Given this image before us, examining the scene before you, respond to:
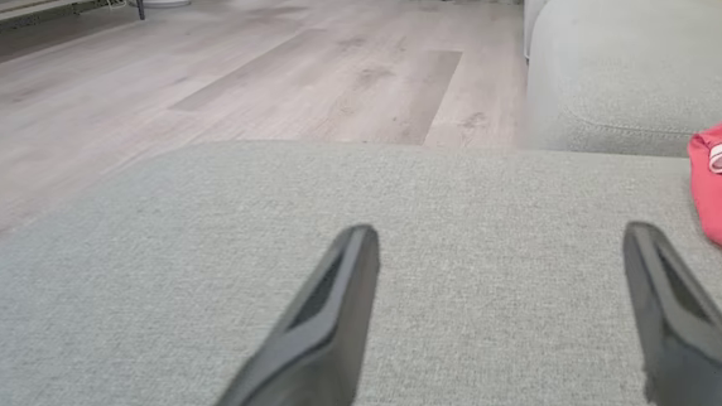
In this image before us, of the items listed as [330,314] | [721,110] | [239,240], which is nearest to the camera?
[330,314]

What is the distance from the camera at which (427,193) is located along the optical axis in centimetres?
39.7

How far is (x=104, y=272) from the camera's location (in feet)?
1.15

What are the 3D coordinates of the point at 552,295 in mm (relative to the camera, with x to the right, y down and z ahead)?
(90, 44, 282)

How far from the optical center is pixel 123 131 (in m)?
1.66

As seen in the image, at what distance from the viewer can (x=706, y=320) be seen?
0.249 ft

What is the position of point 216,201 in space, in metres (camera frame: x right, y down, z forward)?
(-0.088, -0.002, 0.417)

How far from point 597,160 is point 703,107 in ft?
0.97

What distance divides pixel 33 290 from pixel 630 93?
608 mm

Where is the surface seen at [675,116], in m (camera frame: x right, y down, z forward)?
(0.350, -0.098, 0.634)

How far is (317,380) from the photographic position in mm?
79

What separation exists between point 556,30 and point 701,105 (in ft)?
1.74

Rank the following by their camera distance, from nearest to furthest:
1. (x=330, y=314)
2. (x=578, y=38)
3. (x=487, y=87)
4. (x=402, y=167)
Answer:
(x=330, y=314)
(x=402, y=167)
(x=578, y=38)
(x=487, y=87)

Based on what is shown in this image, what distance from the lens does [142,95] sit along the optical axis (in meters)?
1.94

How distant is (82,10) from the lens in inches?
124.82

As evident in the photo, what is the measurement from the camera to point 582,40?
948mm

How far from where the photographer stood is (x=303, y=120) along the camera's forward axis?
5.580 ft

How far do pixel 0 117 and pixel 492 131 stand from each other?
1275 millimetres

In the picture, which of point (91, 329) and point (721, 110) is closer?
point (91, 329)

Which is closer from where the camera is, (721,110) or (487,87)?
(721,110)

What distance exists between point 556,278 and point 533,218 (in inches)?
2.53

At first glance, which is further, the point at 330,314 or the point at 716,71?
the point at 716,71

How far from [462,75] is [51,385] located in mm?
1981
